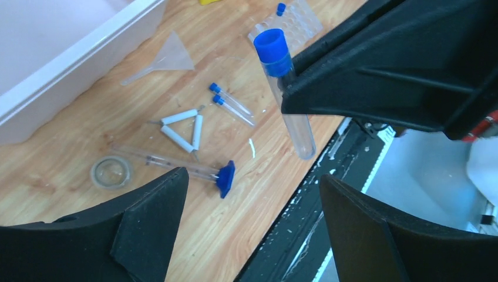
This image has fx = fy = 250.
Applying a synthetic depth-of-field filter focused right near the lens, which would lose more detail, the blue cap at <270, 44> or the funnel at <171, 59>?
Answer:
The funnel
In a depth visualization where nearer surfaces are drawn brighter, which would appear darker, the blue cap at <270, 44> or the funnel?
Answer:
The funnel
To correct an aim that landed on the funnel when the blue cap at <270, 44> was the target, which way in the image should it move, left or right?
Answer:
Right
With a horizontal ruler's zero at the left edge of the photo, which has the smaller reading, the blue cap at <270, 44> or the funnel?
Answer:
The funnel
